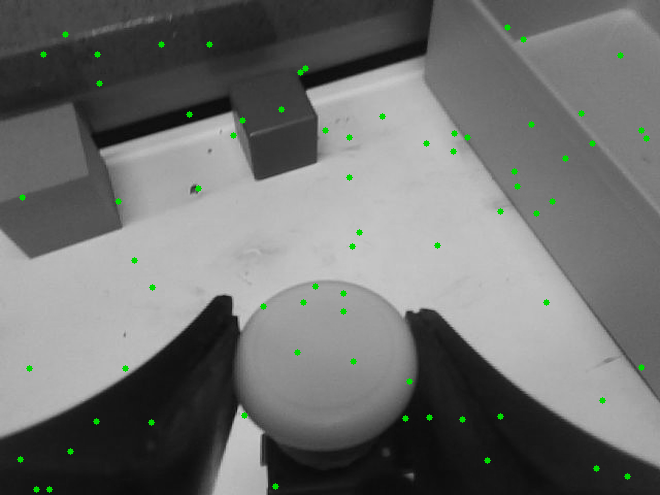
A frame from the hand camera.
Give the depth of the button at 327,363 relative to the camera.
4.0 inches
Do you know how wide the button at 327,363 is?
1.4 inches
